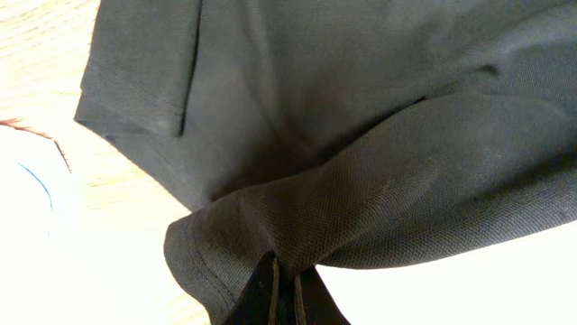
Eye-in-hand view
So how far away from us is the spot at [102, 158] in this picture in mm? Reply in plain English. Answer: Measured from the camera, the spot at [102, 158] is 210 millimeters away.
So how far away from us is the spot at [85, 273] in this picture in mm? Reply in plain English. Answer: Measured from the camera, the spot at [85, 273] is 241 millimeters away.
So how far away from us is the spot at [402, 26] in this picture in mm? Reply in plain English. Answer: Measured from the camera, the spot at [402, 26] is 154 millimeters away.
So how far away from us is the spot at [85, 295] in this picture in mm? Reply in plain English. Answer: Measured from the camera, the spot at [85, 295] is 249 millimeters away.
